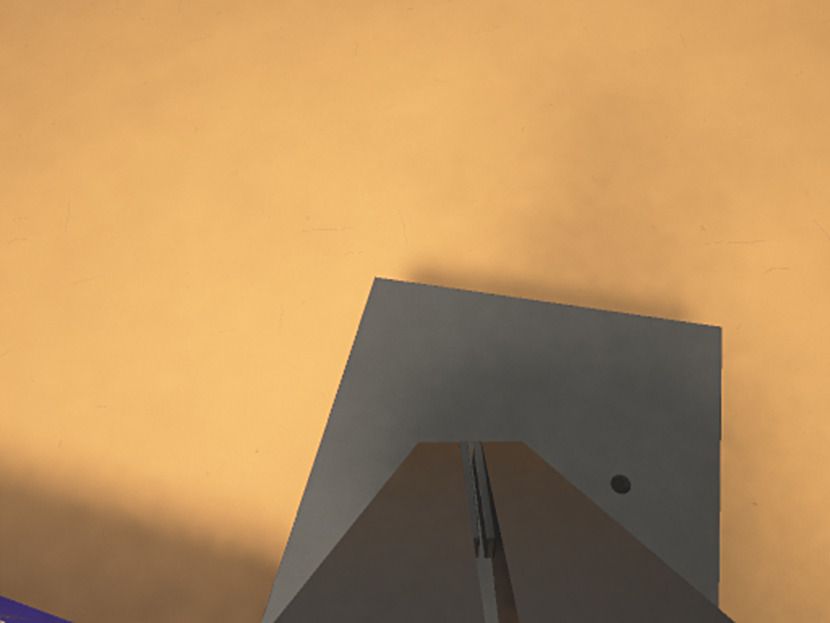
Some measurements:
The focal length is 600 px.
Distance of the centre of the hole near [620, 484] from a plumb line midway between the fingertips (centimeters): 4.0 cm
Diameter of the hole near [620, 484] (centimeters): 0.5 cm
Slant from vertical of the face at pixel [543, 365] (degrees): 90 degrees
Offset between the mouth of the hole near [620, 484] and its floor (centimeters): 0.7 cm
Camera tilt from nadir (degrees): 31 degrees
